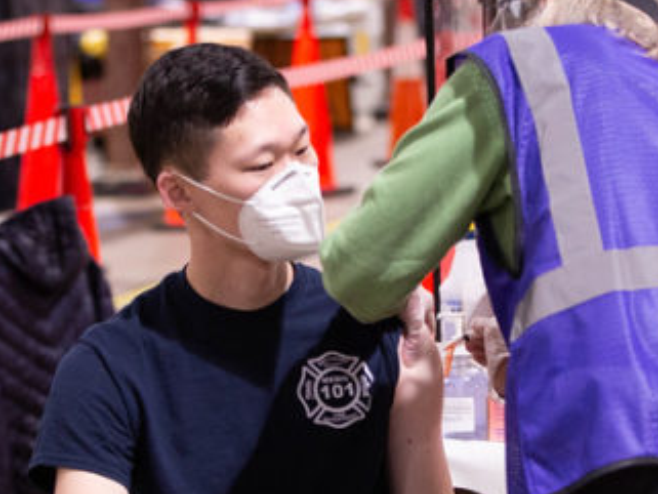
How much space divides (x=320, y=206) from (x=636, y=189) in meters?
0.46

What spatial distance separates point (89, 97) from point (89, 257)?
39.7 feet

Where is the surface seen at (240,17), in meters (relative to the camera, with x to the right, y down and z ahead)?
(-0.63, -1.65, 17.09)

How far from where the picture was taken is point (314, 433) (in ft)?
10.1

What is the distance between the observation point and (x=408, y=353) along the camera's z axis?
3.16 metres

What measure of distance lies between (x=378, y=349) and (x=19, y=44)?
1002cm

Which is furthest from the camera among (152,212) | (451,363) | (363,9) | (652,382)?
(363,9)

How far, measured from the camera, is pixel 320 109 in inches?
476

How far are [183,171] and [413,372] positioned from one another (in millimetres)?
407

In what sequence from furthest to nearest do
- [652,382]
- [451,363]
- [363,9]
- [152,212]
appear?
[363,9]
[152,212]
[451,363]
[652,382]

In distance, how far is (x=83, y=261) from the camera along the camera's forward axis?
610cm

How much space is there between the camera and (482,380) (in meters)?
4.43

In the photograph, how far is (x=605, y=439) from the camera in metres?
2.69

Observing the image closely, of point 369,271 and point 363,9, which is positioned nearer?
point 369,271

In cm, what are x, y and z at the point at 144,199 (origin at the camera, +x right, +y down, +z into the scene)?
(-119, -30, 1522)

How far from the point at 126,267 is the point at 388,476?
909 centimetres

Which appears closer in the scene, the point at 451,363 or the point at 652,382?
the point at 652,382

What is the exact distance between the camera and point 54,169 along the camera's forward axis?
6903 mm

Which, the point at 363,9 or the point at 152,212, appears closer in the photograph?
the point at 152,212

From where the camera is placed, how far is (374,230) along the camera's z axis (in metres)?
2.84

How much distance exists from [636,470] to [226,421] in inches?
24.1

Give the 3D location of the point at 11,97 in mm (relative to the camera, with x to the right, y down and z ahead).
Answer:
(-1751, -823, 13091)

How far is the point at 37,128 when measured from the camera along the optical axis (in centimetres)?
625
